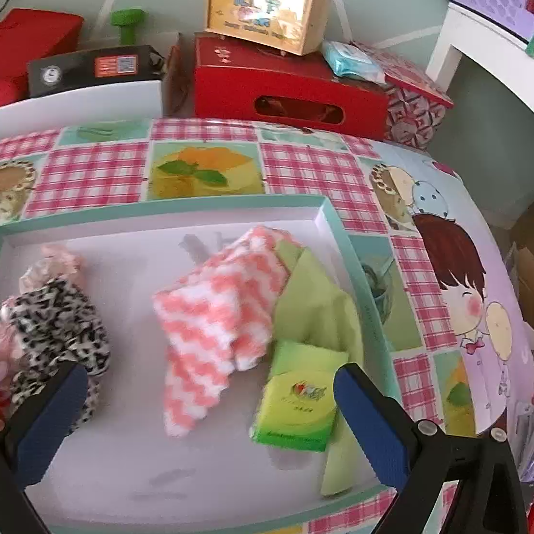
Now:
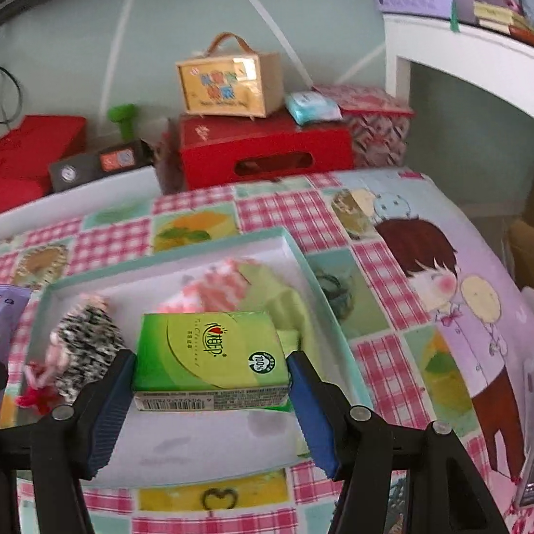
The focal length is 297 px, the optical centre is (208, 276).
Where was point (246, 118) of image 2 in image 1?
[275, 52]
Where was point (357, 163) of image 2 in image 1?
[384, 134]
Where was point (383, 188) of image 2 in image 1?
[421, 175]
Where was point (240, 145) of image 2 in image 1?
[268, 79]
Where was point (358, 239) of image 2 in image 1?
[396, 228]
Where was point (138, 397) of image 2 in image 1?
on the gripper
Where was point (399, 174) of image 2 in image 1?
[433, 163]
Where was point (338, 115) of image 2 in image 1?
[382, 80]
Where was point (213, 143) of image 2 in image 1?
[236, 69]
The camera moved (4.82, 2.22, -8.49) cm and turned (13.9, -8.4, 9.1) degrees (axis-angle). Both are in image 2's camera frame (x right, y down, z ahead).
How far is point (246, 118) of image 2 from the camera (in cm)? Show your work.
In image 1: (275, 52)
Lens distortion: too large to triangulate
Depth ≈ 56.0 cm
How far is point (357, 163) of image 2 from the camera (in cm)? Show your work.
In image 1: (384, 134)
Lens distortion: too large to triangulate
Depth ≈ 57.7 cm
